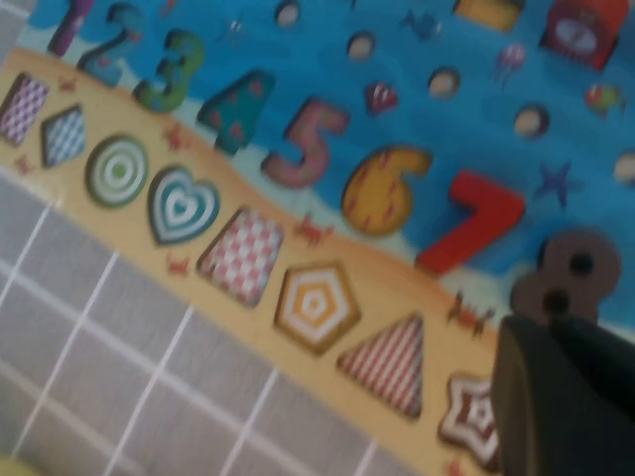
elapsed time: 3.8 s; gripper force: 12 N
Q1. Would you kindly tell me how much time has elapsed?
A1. The elapsed time is 3.8 s.

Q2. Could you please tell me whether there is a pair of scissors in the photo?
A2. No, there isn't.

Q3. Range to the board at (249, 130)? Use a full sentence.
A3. Seen from the camera, the board at (249, 130) lies at a depth of 10 inches.

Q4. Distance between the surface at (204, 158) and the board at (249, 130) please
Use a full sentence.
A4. The distance separating the surface at (204, 158) and the board at (249, 130) is roughly 1 inch.

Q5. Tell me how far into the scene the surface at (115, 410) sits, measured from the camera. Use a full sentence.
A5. The surface at (115, 410) sits 11 inches from the camera.

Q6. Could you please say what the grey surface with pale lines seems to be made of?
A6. It seems to be made of tiles with pale grout lines between them.

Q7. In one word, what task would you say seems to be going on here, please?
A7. Puzzle

